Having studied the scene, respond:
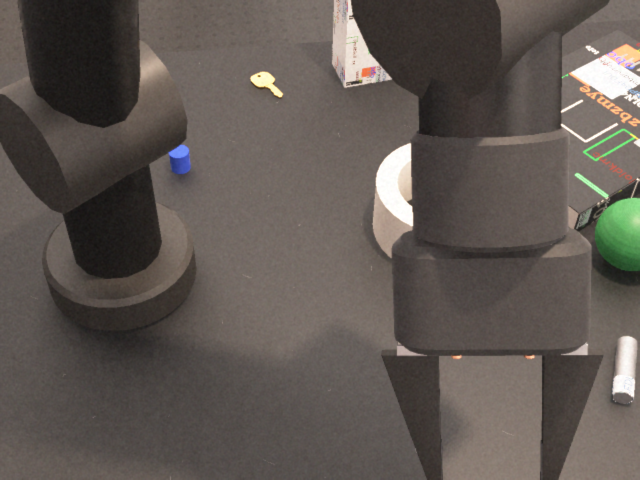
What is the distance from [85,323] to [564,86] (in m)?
0.48

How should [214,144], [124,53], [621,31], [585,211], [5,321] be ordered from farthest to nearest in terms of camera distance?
[621,31] → [214,144] → [585,211] → [5,321] → [124,53]

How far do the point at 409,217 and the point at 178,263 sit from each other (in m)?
0.18

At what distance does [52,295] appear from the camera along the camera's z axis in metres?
0.67

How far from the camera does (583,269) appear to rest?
41.1 centimetres

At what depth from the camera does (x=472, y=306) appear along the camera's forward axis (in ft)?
1.36

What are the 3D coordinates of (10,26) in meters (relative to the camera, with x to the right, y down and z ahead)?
(-0.807, -0.557, 2.343)

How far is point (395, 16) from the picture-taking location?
39.5cm

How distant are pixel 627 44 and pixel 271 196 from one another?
39.6 cm

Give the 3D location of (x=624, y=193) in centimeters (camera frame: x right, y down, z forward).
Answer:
(25.5, -3.9, 75.2)

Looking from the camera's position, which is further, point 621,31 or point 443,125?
point 621,31

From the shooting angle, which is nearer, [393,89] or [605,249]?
[605,249]

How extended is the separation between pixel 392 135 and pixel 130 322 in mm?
306

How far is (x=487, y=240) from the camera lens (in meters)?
0.40

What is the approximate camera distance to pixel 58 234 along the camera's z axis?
682 millimetres

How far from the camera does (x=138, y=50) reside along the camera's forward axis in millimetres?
540

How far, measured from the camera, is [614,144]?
781 millimetres
